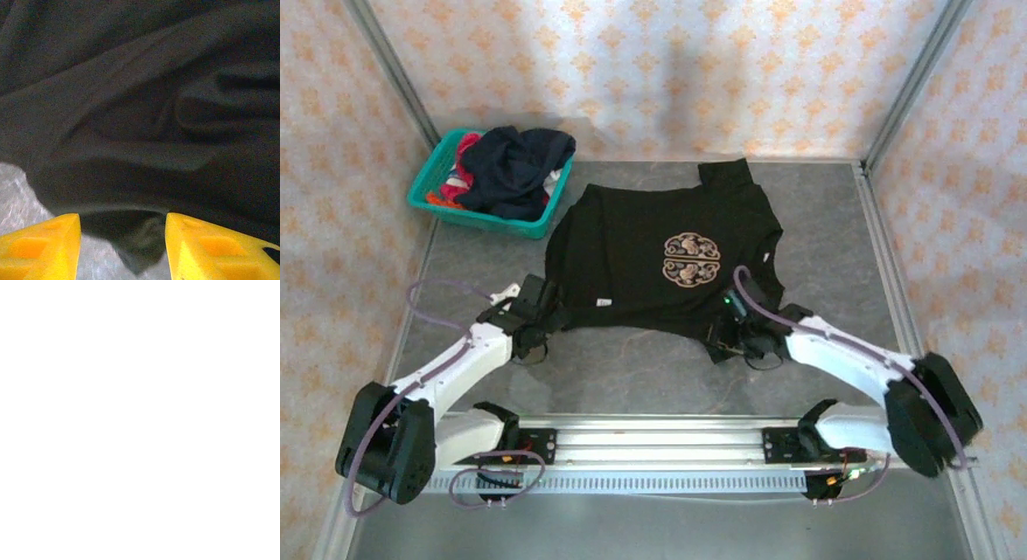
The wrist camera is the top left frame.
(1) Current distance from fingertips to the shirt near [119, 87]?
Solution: 62 millimeters
